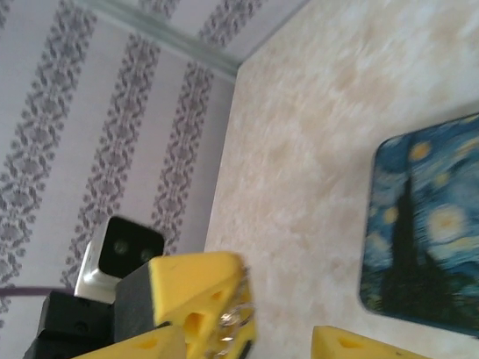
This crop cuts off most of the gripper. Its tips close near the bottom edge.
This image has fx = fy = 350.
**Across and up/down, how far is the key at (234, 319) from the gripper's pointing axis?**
0.5 cm left and 3.1 cm down.

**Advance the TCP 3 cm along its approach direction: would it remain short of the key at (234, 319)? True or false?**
True.

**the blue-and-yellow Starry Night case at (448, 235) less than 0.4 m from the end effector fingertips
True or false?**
True.

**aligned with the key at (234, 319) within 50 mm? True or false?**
True.

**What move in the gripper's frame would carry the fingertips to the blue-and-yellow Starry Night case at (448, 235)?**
11.9 cm right, 2.7 cm down and 10.6 cm forward.

